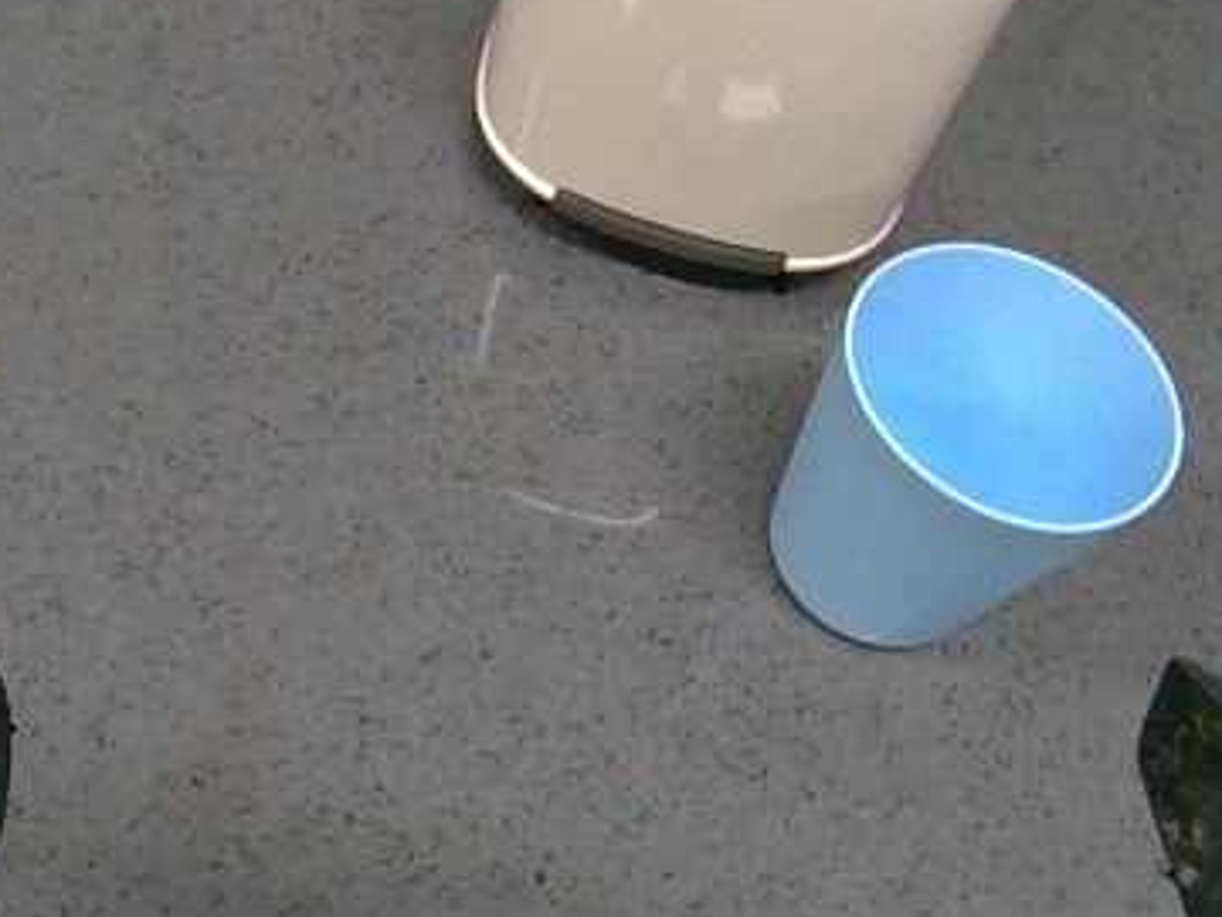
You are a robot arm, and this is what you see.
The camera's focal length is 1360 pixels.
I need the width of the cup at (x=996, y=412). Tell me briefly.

The physical width of the cup at (x=996, y=412) comes out to 10 centimetres.

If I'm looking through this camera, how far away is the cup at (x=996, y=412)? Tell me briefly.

The depth of the cup at (x=996, y=412) is 34 centimetres.

